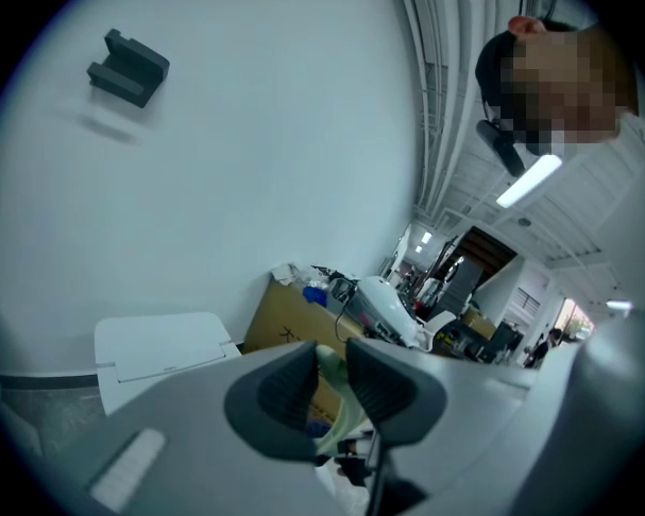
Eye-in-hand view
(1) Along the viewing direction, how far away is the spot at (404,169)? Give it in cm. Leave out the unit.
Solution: 158.9
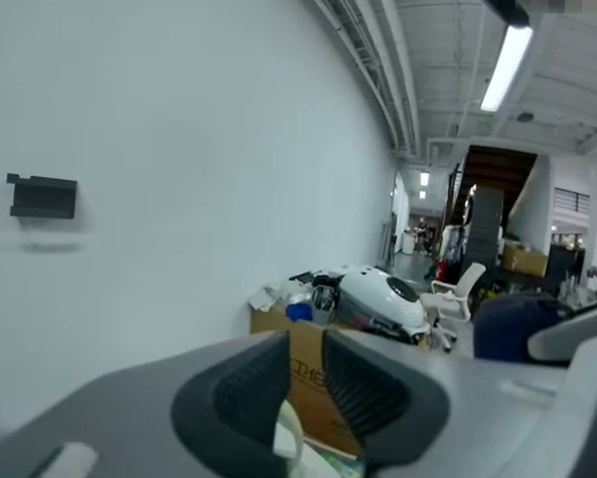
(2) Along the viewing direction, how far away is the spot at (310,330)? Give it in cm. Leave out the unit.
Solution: 79.1
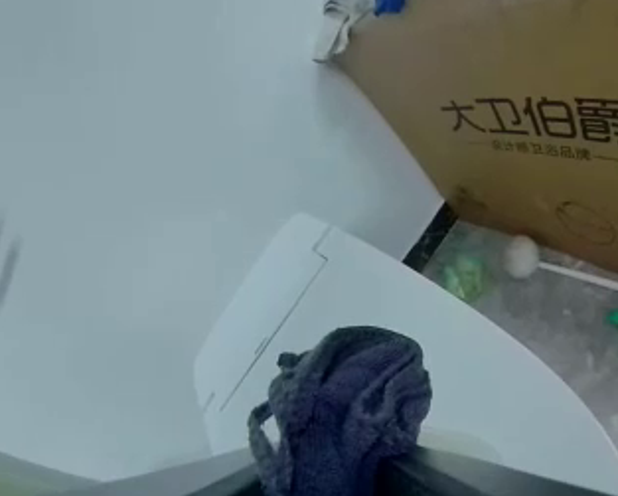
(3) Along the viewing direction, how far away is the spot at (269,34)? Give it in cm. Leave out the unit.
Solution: 56.5
